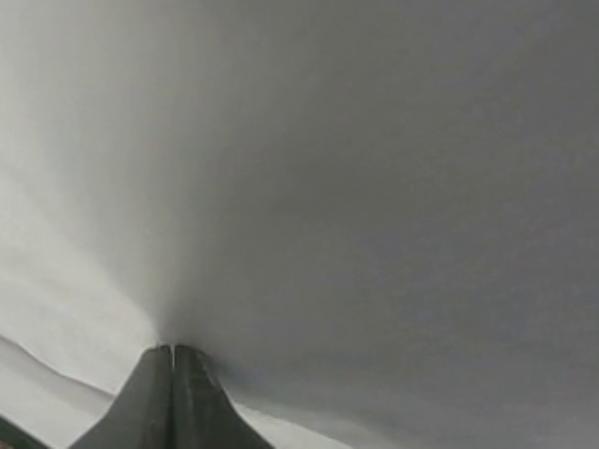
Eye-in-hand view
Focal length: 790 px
Taking depth into account, the spot at pixel (x=431, y=403) and the spot at pixel (x=240, y=226) are 4.5 centimetres apart.
distance from the spot at pixel (x=591, y=244) to the spot at pixel (x=429, y=354) is roughly 3.7 centimetres
Looking at the spot at pixel (x=591, y=244) and the spot at pixel (x=431, y=403), the camera sits closer to the spot at pixel (x=591, y=244).
